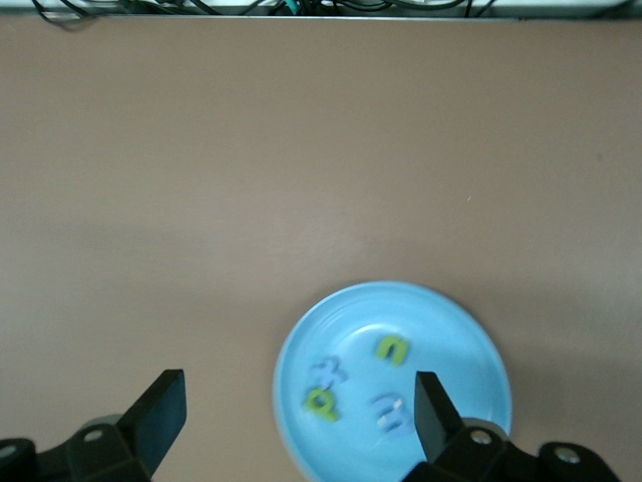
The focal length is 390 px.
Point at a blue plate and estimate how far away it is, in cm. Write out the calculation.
Position in the image: (351, 358)
Edges: (278, 426), (485, 334)
Size in pixels = √((485 − 278)² + (426 − 334)²) = 227 px
Actual size ≈ 19.8 cm
Distance = focal length × actual size ÷ size in pixels = 390 × 19.8 ÷ 227 = 34.0 cm
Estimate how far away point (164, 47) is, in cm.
44.1
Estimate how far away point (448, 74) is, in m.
0.360
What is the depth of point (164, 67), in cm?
43.9
